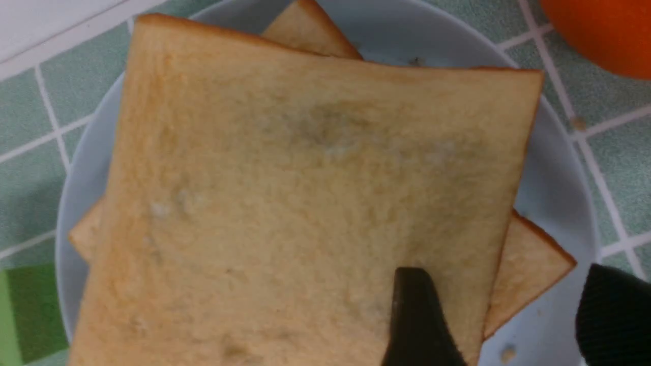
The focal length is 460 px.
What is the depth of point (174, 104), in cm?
12.4
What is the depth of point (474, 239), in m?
0.110
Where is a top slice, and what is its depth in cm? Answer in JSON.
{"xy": [305, 203], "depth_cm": 11.8}
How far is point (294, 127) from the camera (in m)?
0.118
